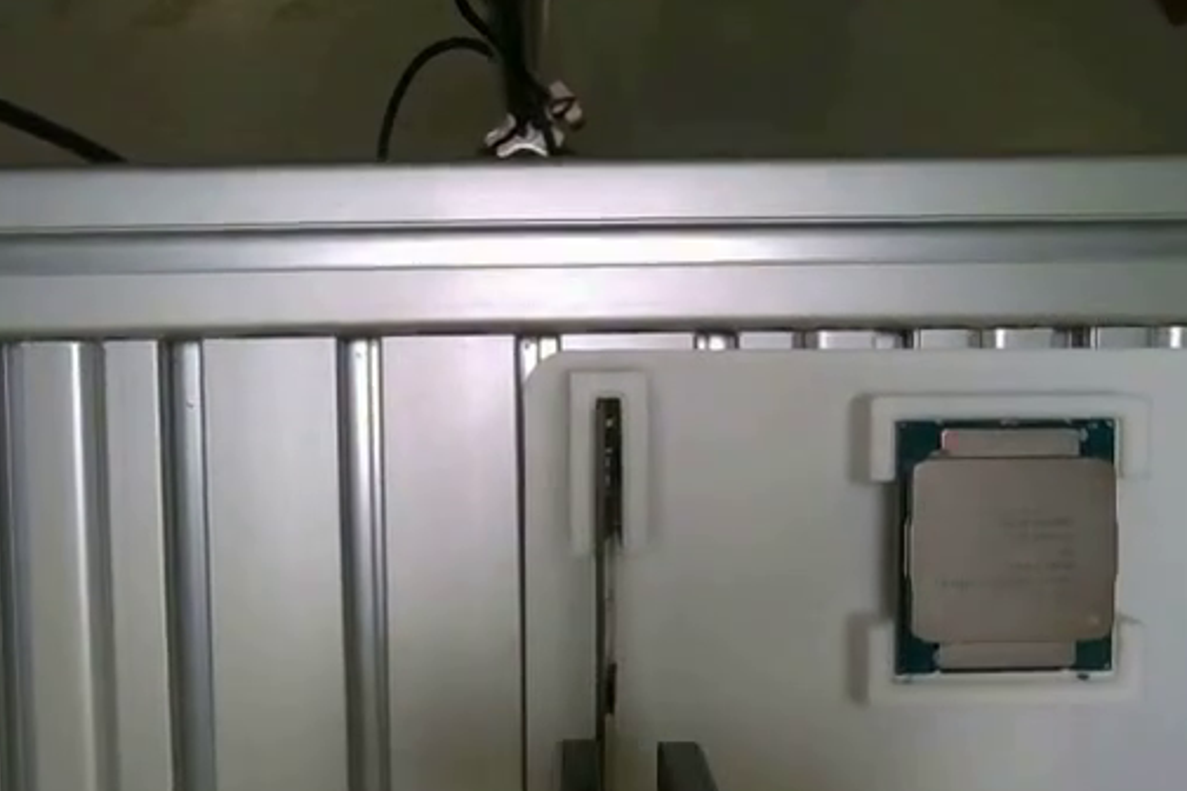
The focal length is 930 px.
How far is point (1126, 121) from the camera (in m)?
1.045
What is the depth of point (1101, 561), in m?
0.186
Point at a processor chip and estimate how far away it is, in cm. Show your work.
Position in the image: (1011, 504)
Edges: (1006, 424), (1006, 669)
Span in the image = 669 - 424 = 245 px
Physical span ≈ 5.0 cm
Distance = focal length * physical span / span in the image = 930 * 5.0 / 245 = 19.0 cm
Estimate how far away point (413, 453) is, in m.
0.205
